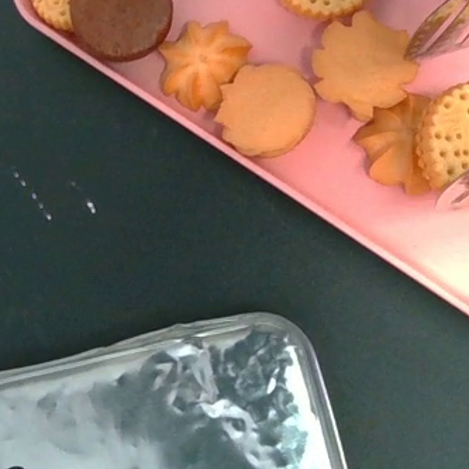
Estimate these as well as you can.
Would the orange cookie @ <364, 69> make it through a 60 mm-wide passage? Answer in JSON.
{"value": true}
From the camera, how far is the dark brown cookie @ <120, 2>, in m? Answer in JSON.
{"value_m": 0.262}
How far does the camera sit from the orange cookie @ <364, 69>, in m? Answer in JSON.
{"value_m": 0.246}
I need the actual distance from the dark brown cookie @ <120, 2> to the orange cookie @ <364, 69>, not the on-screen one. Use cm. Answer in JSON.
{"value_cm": 10.7}
